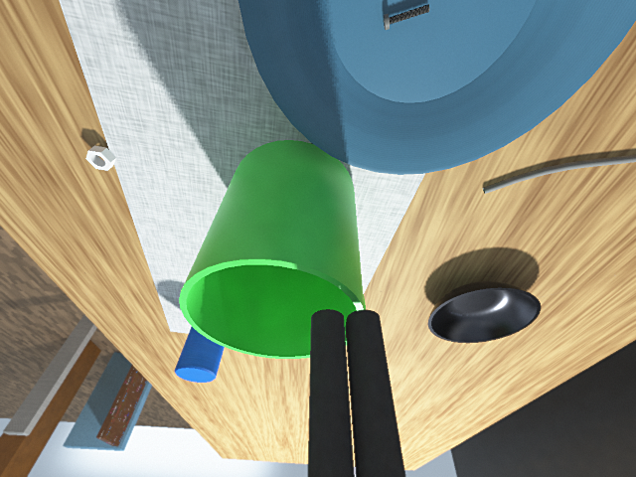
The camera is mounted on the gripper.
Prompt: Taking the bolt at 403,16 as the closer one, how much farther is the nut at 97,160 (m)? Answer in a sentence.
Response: Along the optical axis, the nut at 97,160 is offset behind the bolt at 403,16 by 0.062 meters.

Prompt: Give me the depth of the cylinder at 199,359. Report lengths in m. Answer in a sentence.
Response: The z-distance from the camera to the cylinder at 199,359 is 0.279 meters.

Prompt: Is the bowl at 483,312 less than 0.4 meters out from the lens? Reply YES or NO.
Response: YES

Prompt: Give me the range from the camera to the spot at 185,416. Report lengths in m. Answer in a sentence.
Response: In camera coordinates, the spot at 185,416 has a depth of 0.619 meters.

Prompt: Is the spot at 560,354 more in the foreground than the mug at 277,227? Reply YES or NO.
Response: NO

